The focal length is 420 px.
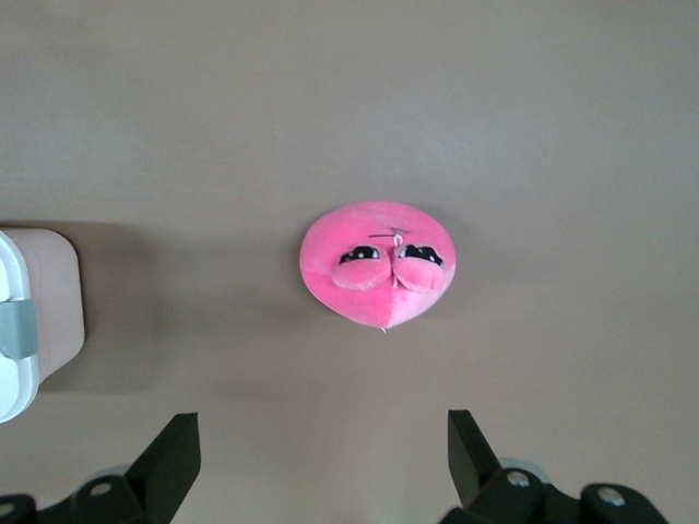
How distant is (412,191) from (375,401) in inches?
12.34

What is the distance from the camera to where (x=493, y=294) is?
0.60 m

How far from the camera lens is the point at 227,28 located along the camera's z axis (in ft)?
1.79

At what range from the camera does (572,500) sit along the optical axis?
0.10 meters

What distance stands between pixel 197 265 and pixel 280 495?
383mm

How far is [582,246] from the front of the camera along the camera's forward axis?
1.926 ft

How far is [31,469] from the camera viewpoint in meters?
0.66

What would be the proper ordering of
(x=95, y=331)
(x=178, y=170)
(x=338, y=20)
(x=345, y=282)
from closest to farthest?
(x=345, y=282) → (x=338, y=20) → (x=178, y=170) → (x=95, y=331)

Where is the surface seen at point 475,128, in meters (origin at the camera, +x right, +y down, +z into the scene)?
(0.165, -0.181, 0.563)

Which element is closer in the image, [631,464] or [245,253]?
[245,253]

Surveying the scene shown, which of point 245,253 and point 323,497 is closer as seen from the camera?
point 245,253

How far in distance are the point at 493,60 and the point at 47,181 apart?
62.8cm

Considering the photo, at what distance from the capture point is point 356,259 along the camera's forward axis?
0.42m

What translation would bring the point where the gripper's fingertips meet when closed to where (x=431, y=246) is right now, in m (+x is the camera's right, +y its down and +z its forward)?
(0.099, -0.079, 0.305)

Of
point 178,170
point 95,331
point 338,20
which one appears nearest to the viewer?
point 338,20

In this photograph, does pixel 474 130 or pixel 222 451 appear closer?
pixel 474 130

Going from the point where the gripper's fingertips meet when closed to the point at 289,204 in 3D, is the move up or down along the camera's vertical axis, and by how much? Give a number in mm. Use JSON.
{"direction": "up", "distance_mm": 141}

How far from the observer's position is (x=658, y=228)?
0.58 m

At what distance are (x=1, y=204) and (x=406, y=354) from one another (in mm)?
614

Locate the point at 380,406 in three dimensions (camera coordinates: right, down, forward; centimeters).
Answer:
(4.3, 21.5, 63.4)

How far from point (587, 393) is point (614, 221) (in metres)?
0.26

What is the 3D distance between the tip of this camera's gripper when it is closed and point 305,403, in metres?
0.50

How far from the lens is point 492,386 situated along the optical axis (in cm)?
62.5

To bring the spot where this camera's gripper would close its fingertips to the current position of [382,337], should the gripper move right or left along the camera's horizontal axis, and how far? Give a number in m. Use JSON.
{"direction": "right", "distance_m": 0.055}

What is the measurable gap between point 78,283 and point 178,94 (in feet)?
0.98

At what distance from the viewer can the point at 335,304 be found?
49.3cm

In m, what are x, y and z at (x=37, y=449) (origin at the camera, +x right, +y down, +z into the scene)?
(-0.492, 0.291, 0.656)
